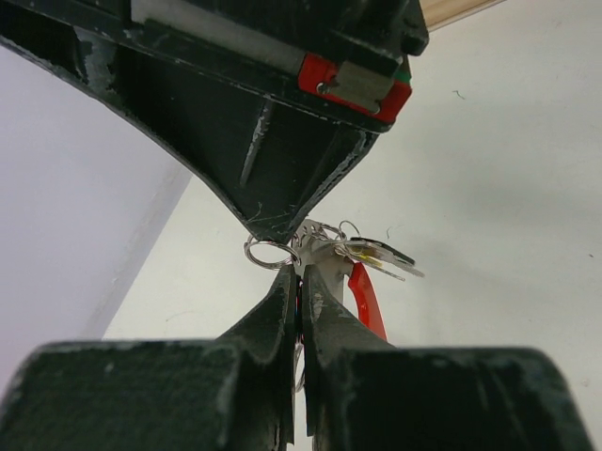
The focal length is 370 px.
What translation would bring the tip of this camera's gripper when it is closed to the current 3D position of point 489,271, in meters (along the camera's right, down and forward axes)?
(0.123, 0.011, 0.092)

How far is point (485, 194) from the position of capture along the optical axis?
0.866ft

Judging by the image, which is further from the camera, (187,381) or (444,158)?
(444,158)

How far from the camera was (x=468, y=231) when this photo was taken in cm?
26.1

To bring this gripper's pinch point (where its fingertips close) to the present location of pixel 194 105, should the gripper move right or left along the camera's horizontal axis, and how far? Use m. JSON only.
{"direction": "left", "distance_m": 0.026}

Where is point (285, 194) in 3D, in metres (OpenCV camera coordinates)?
(-0.007, -0.010, 0.118)

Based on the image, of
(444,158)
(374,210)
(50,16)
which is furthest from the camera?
(374,210)

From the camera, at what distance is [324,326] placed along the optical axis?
85 millimetres

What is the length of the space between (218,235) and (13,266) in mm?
294

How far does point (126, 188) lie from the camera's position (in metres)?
0.56

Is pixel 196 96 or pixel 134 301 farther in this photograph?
pixel 134 301

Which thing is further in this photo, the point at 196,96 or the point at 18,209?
the point at 18,209

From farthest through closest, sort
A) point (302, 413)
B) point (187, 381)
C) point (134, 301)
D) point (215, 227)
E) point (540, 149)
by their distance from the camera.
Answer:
1. point (134, 301)
2. point (215, 227)
3. point (540, 149)
4. point (302, 413)
5. point (187, 381)

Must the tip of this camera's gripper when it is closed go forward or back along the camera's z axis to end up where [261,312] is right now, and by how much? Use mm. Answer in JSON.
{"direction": "back", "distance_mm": 55}

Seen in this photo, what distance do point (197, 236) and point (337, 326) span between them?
0.45 meters

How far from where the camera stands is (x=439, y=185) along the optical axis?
0.29 m

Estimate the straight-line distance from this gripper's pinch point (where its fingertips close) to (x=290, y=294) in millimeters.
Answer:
41

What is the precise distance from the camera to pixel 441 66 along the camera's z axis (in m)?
0.34

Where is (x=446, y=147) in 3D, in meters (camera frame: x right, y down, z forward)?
(0.115, -0.063, 0.302)

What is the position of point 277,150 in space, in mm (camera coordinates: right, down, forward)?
(-8, -21, 103)

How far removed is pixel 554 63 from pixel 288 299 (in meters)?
0.29

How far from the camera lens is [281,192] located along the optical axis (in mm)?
117

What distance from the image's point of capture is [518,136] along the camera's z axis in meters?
0.27

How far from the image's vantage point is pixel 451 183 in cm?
28.6

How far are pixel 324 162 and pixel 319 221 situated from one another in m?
0.26

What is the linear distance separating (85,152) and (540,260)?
558 mm

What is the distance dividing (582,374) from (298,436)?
177mm
